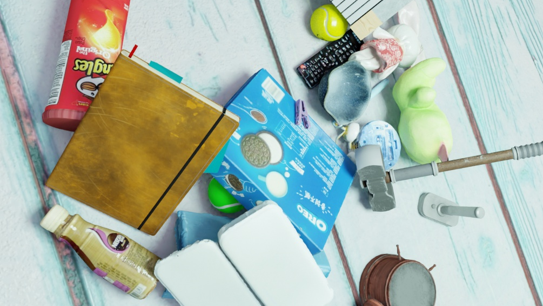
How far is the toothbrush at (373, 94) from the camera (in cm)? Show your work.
Opposite edges: (334, 126), (388, 79)
Actual size across the view ≈ 13.2 cm
Size in the image = √((388 − 334)² + (126 − 79)²) = 72 px
Focal length ≈ 500 px
Depth = focal length × actual size ÷ size in the image = 500 × 13.2 ÷ 72 = 91.7 cm
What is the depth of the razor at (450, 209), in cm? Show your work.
Opposite edges: (418, 198), (483, 217)
Actual size across the view ≈ 12.1 cm
Size in the image = √((483 − 418)² + (217 − 198)²) = 68 px
Depth = focal length × actual size ÷ size in the image = 500 × 12.1 ÷ 68 = 89.0 cm
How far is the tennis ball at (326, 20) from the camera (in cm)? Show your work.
Opposite edges: (309, 23), (347, 23)
Actual size across the view ≈ 6.8 cm
Size in the image = 347 − 309 = 38 px
Depth = focal length × actual size ÷ size in the image = 500 × 6.8 ÷ 38 = 89.5 cm
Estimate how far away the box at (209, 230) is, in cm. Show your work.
Opposite edges: (162, 292), (331, 267)
Actual size across the view ≈ 25.7 cm
Size in the image = √((331 − 162)² + (292 − 267)²) = 171 px
Depth = focal length × actual size ÷ size in the image = 500 × 25.7 ÷ 171 = 75.1 cm
